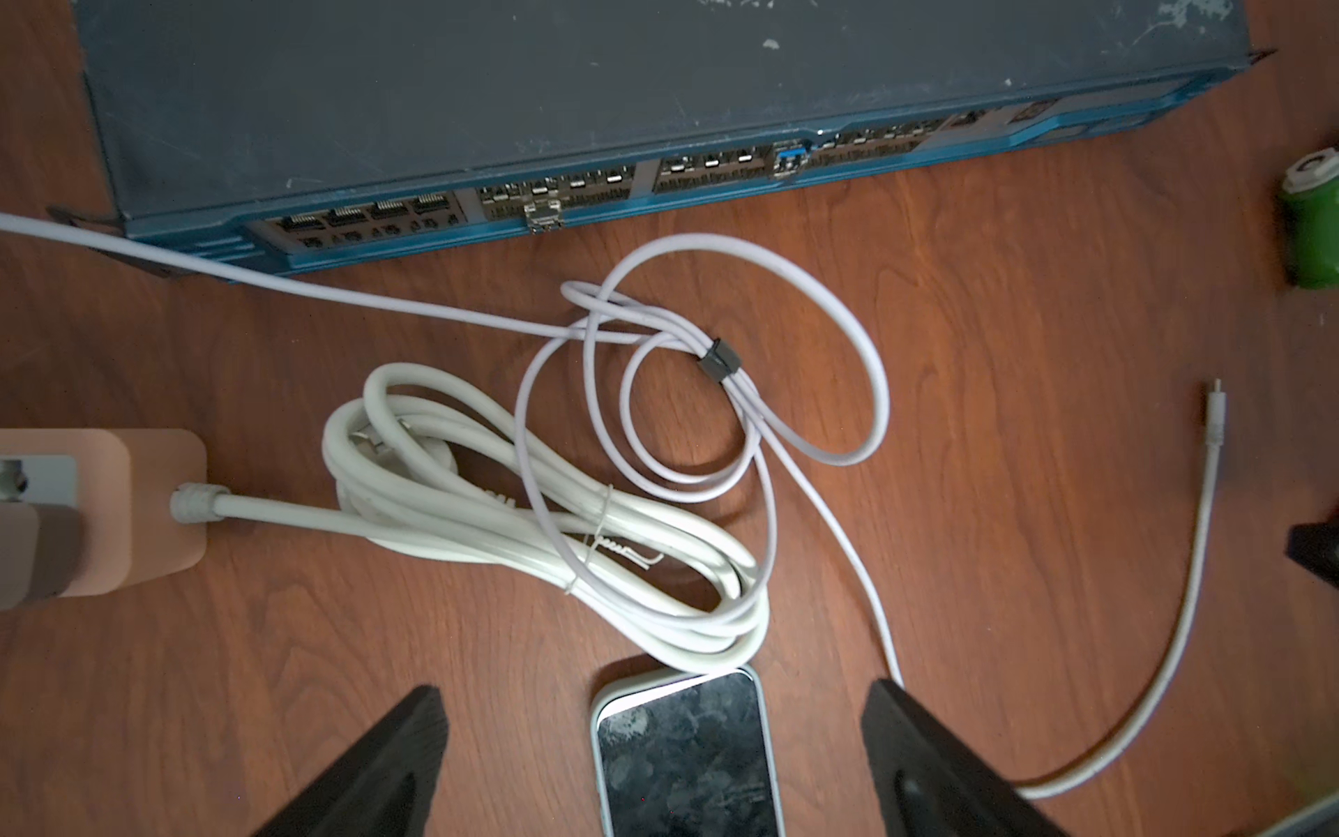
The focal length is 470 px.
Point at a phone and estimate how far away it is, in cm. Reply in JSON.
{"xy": [685, 771], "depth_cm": 20.0}
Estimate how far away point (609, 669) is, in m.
0.204
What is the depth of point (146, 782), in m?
0.174
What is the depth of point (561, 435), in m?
0.200
